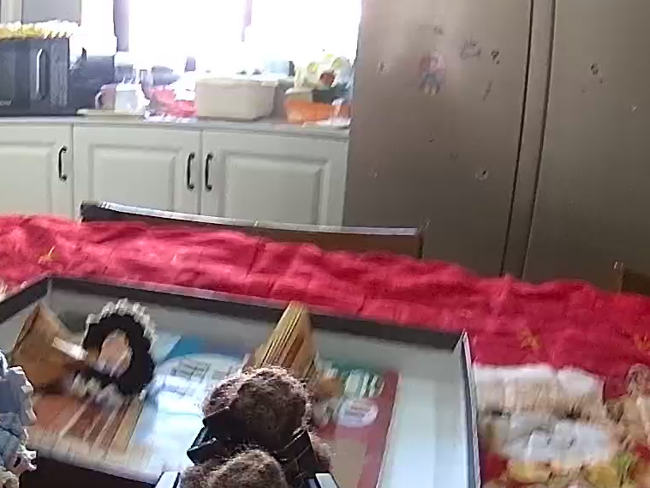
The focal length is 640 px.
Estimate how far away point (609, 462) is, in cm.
33.8
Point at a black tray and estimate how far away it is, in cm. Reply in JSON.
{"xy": [468, 412], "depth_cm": 33.4}
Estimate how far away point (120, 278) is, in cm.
59.6
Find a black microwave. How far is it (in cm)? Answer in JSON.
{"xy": [18, 75], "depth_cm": 195.1}
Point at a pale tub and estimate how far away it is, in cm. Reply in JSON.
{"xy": [236, 96], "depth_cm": 188.7}
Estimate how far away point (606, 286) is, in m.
1.356
